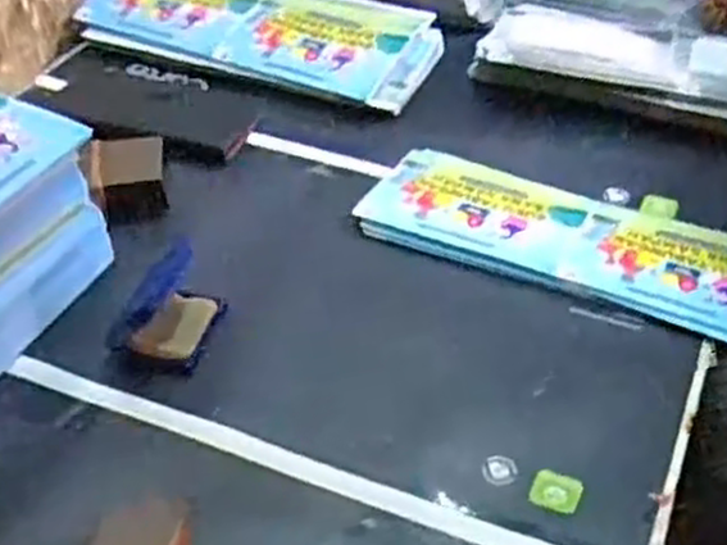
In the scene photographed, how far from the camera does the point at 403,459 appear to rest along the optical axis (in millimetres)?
567

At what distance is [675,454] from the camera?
0.562 meters

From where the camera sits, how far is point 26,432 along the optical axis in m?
0.580

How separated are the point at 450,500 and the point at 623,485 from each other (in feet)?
0.321

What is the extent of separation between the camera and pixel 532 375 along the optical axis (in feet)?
2.031

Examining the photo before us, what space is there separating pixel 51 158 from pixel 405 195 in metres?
0.260

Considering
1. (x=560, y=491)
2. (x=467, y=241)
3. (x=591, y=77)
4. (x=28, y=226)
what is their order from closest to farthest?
1. (x=560, y=491)
2. (x=28, y=226)
3. (x=467, y=241)
4. (x=591, y=77)

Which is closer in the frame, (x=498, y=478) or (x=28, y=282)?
(x=498, y=478)

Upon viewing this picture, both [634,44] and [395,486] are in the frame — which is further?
[634,44]

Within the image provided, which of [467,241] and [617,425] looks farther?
[467,241]

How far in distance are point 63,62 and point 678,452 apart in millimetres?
681

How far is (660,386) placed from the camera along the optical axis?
594 mm

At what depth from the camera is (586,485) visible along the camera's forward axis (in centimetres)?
54.7

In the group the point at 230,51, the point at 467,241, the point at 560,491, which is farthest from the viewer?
the point at 230,51

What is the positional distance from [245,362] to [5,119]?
228mm

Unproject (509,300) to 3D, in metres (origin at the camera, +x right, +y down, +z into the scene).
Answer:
(0.100, 0.019, 0.664)

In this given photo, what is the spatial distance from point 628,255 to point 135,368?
0.349 meters

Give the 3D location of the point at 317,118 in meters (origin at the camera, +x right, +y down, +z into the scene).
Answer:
(-0.042, -0.140, 0.884)

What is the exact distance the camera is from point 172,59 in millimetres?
921

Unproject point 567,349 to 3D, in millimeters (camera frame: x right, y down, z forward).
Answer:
(133, 50, 632)

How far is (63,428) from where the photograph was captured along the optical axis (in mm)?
575

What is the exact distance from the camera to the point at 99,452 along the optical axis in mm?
556

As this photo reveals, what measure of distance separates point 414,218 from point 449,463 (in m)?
0.221
